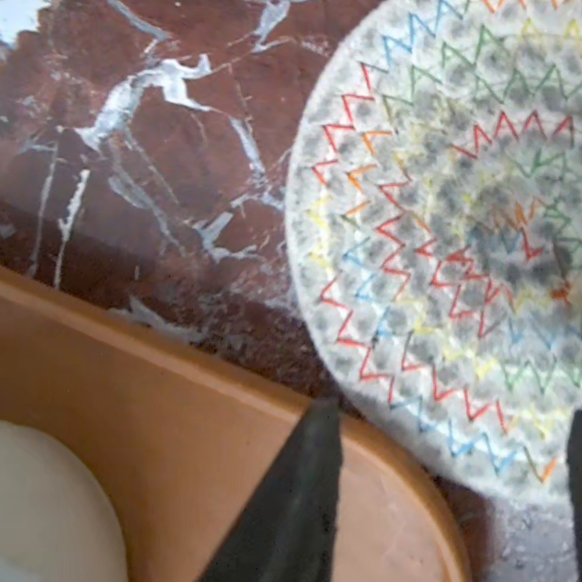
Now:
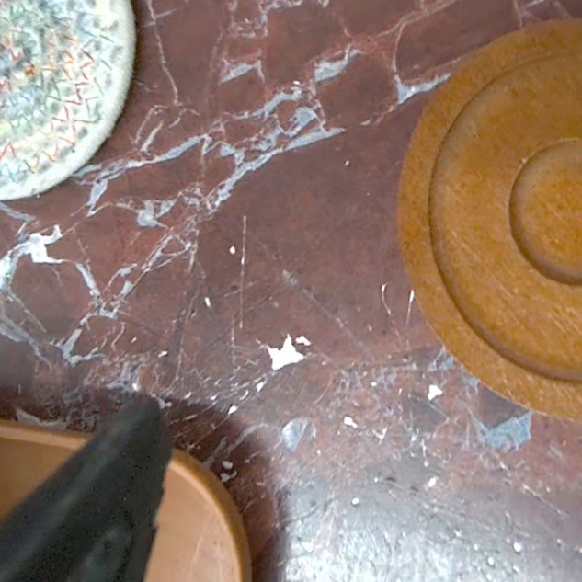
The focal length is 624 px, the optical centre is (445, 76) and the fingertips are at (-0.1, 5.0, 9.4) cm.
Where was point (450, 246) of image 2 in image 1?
out of view
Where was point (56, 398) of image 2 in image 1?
[189, 298]
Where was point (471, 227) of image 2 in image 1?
out of view
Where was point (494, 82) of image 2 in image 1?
out of view
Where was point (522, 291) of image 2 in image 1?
out of view
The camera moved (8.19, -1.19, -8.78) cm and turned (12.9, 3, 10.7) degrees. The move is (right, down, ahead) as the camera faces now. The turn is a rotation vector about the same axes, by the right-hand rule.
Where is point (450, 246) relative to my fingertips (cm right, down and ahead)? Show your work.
Match in image 1: out of view, so can't triangulate
Depth by eye ≈ 19.3 cm
Right of the camera ≈ 0.2 cm
Down from the camera ≈ 4.9 cm
From the fingertips = (right, down, depth) - fingertips = (0.2, 4.9, 19.3) - (-0.1, 5.0, 9.4) = (0.3, -0.1, 9.9) cm
Is that point where the fingertips would close? no
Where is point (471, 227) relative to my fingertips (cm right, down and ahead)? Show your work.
Match in image 1: out of view, so can't triangulate
Depth by eye ≈ 19.3 cm
Right of the camera ≈ 0.8 cm
Down from the camera ≈ 4.4 cm
From the fingertips = (right, down, depth) - fingertips = (0.8, 4.4, 19.3) - (-0.1, 5.0, 9.4) = (0.9, -0.6, 9.9) cm
Is that point where the fingertips would close? no
